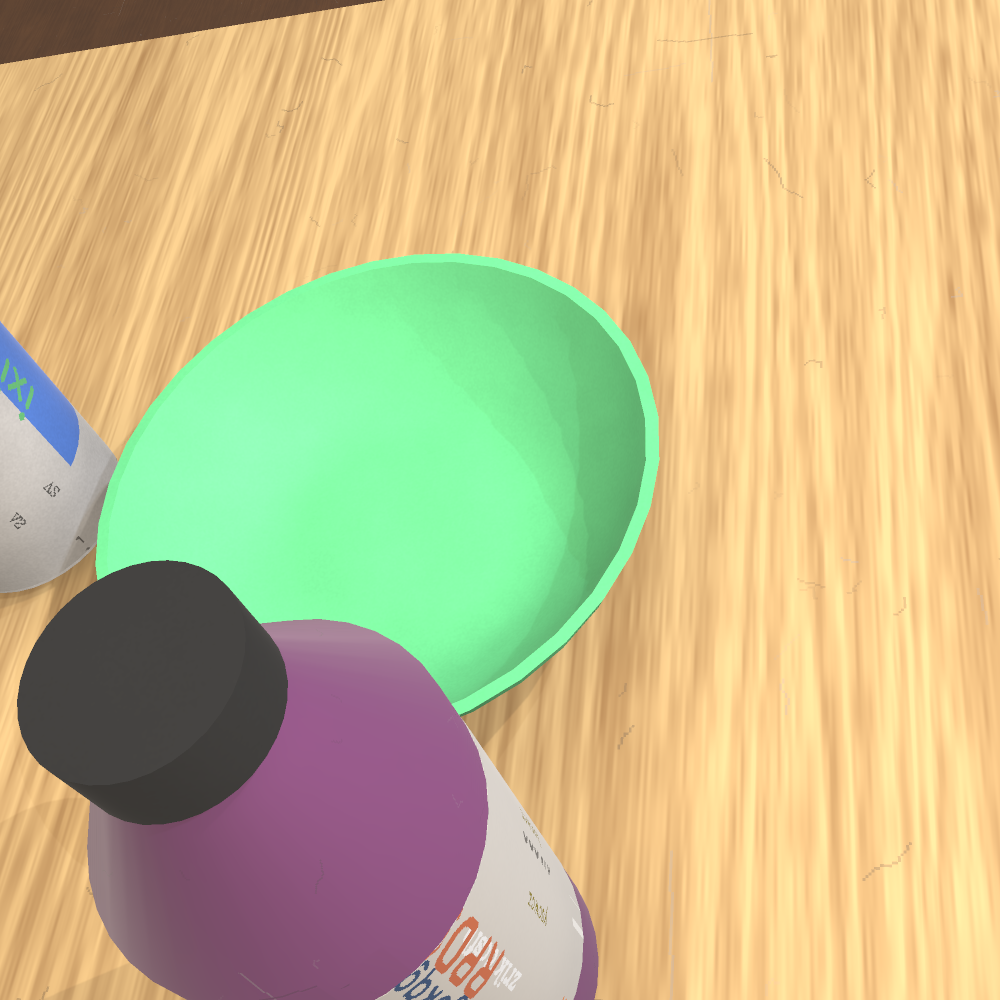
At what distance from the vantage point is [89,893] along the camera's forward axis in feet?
0.99

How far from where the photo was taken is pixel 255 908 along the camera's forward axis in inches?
6.64

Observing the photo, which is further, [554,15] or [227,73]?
[227,73]

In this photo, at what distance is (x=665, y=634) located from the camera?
0.30 m

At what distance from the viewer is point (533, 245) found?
380 mm

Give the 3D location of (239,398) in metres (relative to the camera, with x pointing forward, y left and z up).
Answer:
(0.350, 0.070, 0.027)

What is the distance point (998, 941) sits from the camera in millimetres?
245

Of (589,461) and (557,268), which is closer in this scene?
(589,461)

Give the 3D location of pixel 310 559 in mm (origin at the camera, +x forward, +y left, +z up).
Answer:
(333, 48, -15)

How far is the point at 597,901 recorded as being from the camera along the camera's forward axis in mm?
269

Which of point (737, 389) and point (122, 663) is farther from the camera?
point (737, 389)

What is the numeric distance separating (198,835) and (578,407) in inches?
7.20

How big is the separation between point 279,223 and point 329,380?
8.6cm

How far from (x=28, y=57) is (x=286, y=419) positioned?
72.31 inches

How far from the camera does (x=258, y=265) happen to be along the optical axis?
407 millimetres

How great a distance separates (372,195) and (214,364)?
0.10 m

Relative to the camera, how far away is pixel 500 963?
20.8 centimetres
